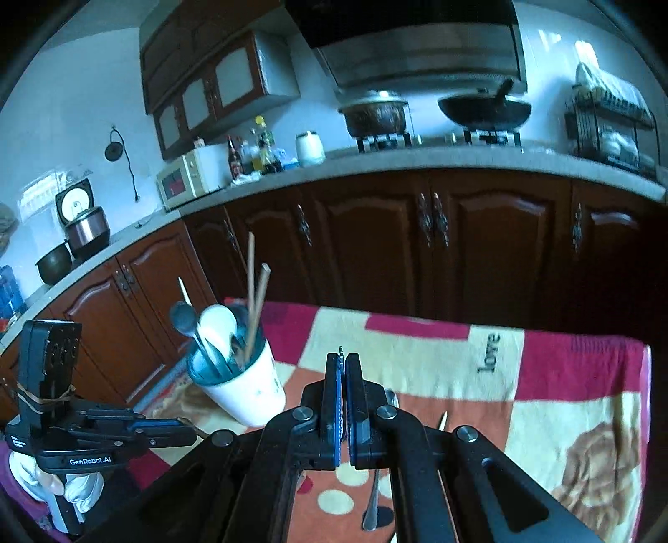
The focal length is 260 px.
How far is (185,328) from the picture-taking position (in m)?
0.310

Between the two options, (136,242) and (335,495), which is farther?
(136,242)

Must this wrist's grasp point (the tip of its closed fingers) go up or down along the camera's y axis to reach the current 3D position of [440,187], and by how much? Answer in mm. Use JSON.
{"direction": "up", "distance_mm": 316}

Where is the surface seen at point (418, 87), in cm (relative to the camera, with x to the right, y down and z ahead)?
(36.3, -92.3, 80.9)

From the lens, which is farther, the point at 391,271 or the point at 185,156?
the point at 185,156

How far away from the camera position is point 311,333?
439mm

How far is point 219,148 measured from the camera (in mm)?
1227

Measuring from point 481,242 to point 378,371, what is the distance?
0.479 m

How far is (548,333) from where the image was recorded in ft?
0.894

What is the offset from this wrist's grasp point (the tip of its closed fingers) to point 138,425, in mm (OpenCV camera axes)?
(-160, 66, 13)

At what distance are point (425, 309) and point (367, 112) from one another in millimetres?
680

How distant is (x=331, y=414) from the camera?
0.255 feet

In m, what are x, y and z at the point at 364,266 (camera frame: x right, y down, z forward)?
(0.092, -0.098, 0.828)

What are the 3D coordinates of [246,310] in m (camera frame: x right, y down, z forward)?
(-0.124, 0.018, 0.339)

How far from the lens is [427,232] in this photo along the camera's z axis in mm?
667

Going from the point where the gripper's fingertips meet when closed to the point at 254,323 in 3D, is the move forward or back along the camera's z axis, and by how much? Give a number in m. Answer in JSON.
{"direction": "forward", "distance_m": 0.128}

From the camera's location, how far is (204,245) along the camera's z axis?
1.160m

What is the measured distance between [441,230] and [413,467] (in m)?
0.684

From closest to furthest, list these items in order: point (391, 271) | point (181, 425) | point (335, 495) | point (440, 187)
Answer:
1. point (181, 425)
2. point (335, 495)
3. point (440, 187)
4. point (391, 271)

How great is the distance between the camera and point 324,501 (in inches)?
8.75

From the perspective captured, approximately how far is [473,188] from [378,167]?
0.821 feet

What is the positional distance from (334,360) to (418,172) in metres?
0.622

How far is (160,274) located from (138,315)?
236mm

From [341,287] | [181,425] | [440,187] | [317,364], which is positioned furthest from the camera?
[341,287]

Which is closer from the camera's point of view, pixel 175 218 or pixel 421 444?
pixel 421 444

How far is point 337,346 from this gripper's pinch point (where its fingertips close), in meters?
0.284

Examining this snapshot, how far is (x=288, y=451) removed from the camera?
62mm
